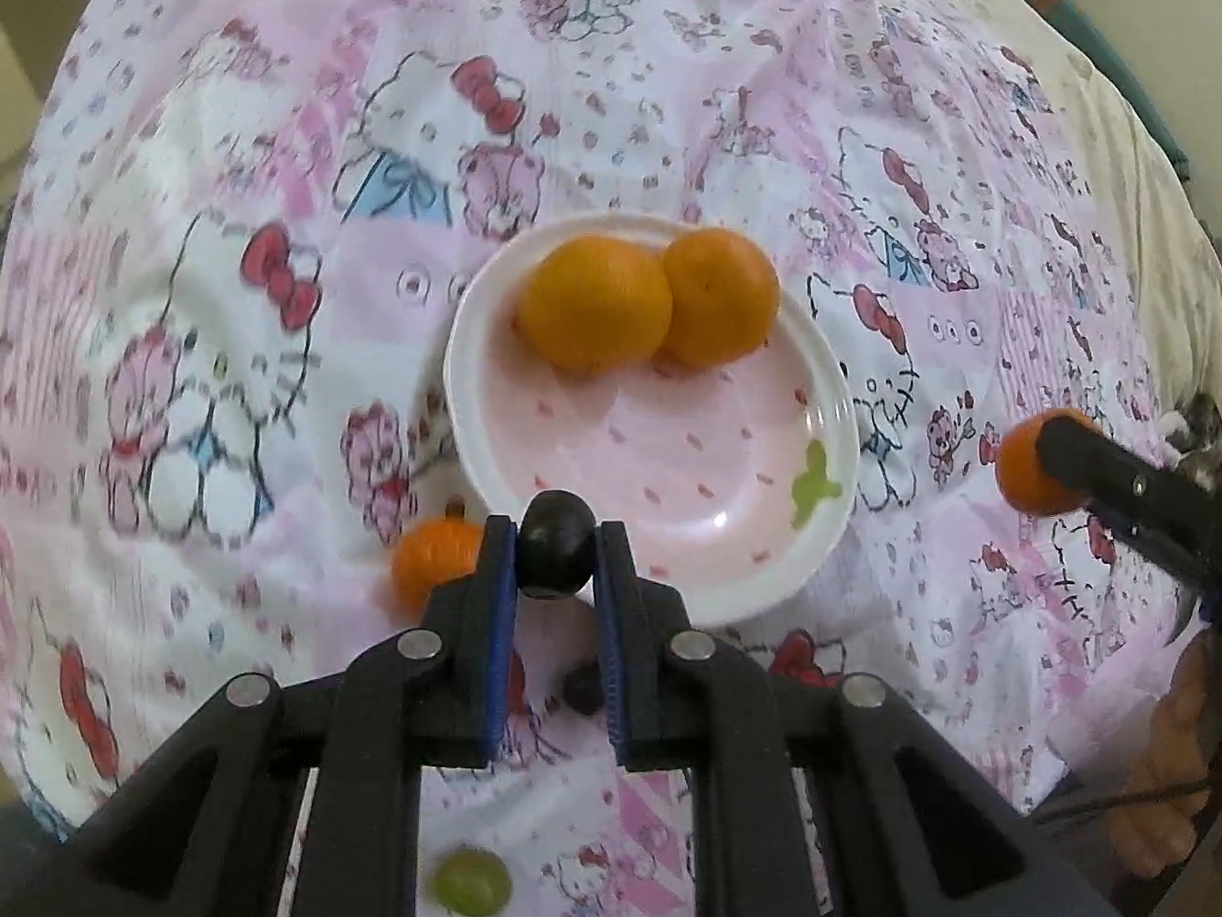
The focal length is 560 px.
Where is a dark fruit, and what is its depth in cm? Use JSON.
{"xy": [556, 533], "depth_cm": 11.3}
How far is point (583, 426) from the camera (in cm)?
24.6
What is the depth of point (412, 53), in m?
0.282
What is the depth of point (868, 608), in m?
0.232
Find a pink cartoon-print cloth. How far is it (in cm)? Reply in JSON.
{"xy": [393, 41], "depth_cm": 28.3}
